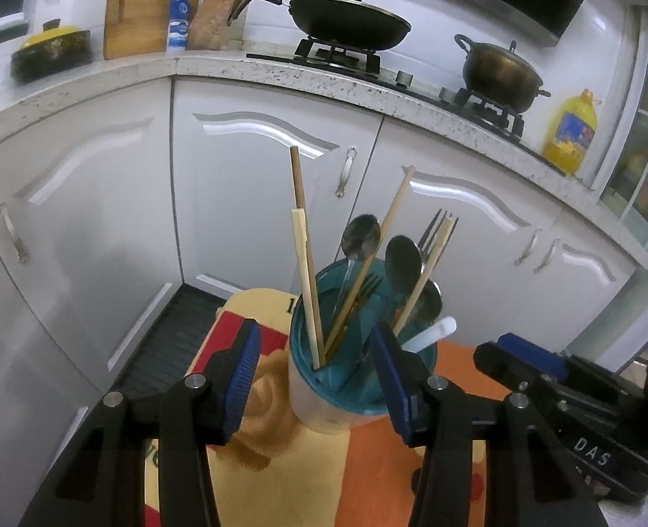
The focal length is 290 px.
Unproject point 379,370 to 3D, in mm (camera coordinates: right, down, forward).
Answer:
(22, 41, 104)

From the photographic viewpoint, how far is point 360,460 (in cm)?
24.2

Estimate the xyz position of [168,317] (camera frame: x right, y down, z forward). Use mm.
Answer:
(-504, 177, 820)

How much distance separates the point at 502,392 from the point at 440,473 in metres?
0.401

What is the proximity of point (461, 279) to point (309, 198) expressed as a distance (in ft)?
1.339

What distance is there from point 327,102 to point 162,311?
790 mm

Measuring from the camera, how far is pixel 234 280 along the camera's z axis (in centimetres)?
83.0

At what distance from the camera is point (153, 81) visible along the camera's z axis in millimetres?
408

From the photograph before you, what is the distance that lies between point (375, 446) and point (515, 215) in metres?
0.525

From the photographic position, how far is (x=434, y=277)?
2.146ft

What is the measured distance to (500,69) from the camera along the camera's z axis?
48.9 centimetres

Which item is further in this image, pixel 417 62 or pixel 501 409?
pixel 417 62

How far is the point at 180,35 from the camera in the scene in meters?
0.585

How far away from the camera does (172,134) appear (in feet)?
1.817

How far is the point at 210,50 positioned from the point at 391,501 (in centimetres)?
112.0

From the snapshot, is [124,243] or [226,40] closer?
[124,243]

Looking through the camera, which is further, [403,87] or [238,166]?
[238,166]

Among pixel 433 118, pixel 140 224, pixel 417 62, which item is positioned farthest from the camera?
pixel 417 62

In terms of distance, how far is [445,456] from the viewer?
51 mm

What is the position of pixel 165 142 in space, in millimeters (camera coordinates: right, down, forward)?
(-364, -280, 544)

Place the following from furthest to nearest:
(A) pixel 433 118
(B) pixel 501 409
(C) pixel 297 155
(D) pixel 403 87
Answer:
(D) pixel 403 87 > (A) pixel 433 118 > (C) pixel 297 155 > (B) pixel 501 409

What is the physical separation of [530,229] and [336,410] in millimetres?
589

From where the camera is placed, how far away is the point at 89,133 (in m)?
0.317
